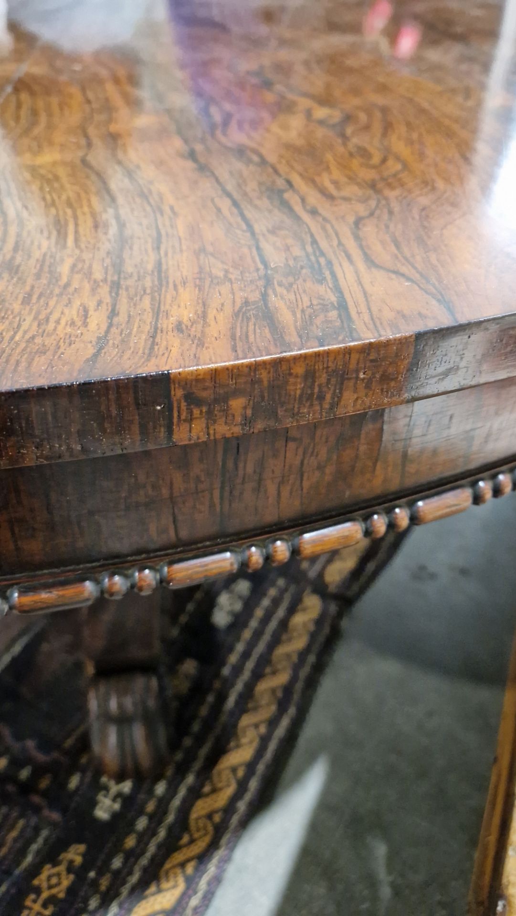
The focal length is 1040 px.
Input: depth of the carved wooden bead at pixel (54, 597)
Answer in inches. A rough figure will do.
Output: 18 in
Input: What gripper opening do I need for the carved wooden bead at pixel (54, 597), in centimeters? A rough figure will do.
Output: 1 cm
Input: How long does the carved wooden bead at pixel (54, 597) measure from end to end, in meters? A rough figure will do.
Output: 0.04 m
